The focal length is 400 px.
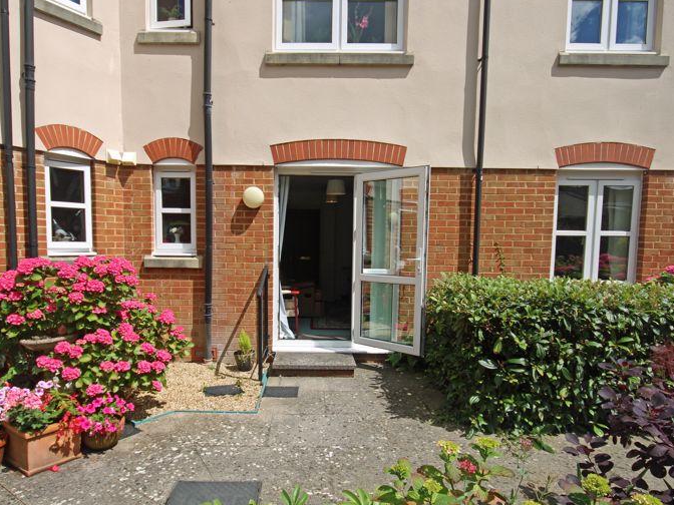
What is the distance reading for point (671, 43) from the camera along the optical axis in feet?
15.5

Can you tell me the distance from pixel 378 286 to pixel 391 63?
2686 millimetres

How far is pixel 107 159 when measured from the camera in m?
4.86

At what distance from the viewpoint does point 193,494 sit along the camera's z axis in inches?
102

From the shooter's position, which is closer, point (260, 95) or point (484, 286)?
point (484, 286)

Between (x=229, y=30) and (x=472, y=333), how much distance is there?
4.41 meters

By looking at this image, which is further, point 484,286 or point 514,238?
point 514,238

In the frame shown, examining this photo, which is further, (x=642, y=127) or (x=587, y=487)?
(x=642, y=127)

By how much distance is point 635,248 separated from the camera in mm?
4870

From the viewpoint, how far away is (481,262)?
16.1 ft

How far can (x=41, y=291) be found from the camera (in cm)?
314

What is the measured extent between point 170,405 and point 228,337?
1281mm

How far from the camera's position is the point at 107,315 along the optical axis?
336 cm

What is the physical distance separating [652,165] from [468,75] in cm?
244

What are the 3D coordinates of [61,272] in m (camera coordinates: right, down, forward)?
(-2.17, 0.16, 3.19)

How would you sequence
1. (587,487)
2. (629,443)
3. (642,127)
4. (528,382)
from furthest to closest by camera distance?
(642,127) > (528,382) > (629,443) > (587,487)

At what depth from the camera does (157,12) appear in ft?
16.7

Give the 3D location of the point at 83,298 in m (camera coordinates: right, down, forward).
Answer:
(-1.98, 0.36, 3.15)

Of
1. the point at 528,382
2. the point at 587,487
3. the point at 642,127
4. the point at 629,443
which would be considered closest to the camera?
the point at 587,487

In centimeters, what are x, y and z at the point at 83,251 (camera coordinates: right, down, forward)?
(-299, 0, 478)

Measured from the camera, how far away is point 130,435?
11.0ft

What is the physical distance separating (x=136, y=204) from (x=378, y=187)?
3.03 meters

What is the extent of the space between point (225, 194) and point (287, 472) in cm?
330
